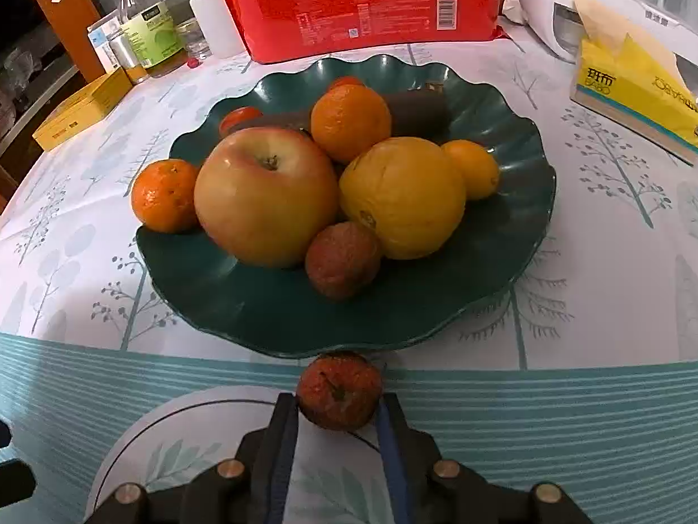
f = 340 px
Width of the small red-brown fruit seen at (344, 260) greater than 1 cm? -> Yes.
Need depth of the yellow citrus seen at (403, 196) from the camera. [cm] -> Approx. 12.3 cm.
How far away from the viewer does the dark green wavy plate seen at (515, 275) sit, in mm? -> Approx. 123 mm.
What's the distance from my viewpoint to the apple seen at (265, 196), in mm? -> Approx. 123 mm.
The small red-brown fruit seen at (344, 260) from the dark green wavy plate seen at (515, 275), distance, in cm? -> Approx. 6.8 cm.
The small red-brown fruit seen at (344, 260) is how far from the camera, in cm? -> Approx. 13.0 cm.
